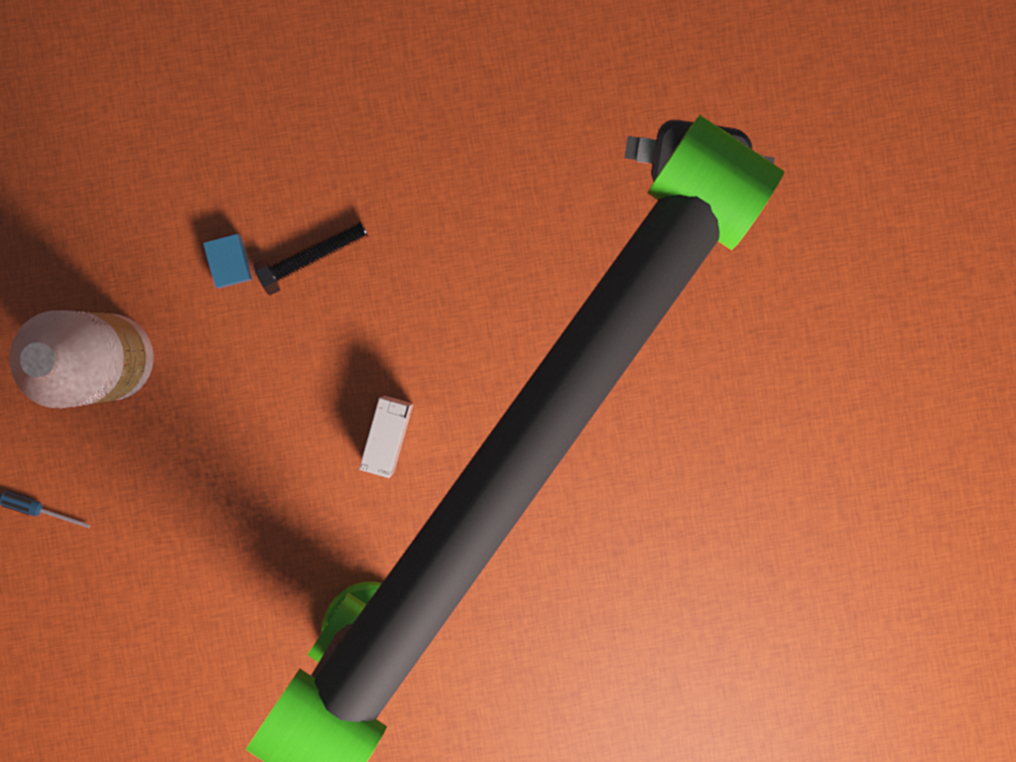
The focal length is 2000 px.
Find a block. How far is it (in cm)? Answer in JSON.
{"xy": [228, 261], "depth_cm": 199.4}
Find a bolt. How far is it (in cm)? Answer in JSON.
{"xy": [306, 258], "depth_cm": 200.3}
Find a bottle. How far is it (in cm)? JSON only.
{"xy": [79, 358], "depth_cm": 176.2}
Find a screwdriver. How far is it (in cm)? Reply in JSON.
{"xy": [30, 506], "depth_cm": 201.4}
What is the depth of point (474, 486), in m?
1.458
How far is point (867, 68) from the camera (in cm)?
202.1
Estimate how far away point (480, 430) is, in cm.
202.8
